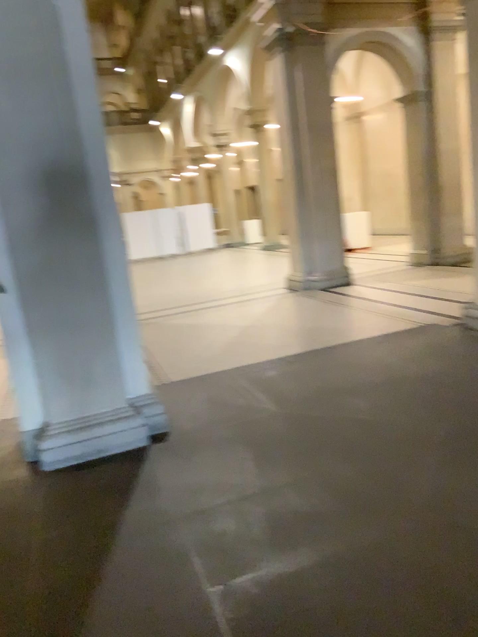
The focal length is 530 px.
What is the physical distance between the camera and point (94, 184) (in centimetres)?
358

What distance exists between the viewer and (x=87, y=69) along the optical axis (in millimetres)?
3477

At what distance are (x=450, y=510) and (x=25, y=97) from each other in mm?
3321

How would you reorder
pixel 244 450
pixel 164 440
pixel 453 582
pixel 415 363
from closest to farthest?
pixel 453 582 < pixel 244 450 < pixel 164 440 < pixel 415 363

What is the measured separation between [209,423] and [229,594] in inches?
73.0

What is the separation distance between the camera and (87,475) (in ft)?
11.1

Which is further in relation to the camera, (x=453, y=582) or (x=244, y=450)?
(x=244, y=450)

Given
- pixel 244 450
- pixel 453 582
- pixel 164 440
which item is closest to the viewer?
pixel 453 582

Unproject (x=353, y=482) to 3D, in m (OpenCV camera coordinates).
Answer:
(0.63, 0.93, 2.89)

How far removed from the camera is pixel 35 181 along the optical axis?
333 cm

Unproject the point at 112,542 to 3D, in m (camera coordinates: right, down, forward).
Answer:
(-0.62, 1.15, 2.63)

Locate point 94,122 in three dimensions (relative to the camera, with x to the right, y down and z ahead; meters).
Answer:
(-0.96, -1.28, 3.56)

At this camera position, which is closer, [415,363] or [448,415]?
[448,415]

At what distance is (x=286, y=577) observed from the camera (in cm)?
223

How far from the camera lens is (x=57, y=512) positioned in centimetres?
297

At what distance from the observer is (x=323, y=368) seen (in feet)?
15.9

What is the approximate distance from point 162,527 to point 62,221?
1.99 meters

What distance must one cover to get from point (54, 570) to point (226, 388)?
240 centimetres

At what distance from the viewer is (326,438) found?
347cm

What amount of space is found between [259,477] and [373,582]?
104 cm

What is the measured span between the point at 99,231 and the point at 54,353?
0.87 metres

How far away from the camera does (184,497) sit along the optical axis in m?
2.96
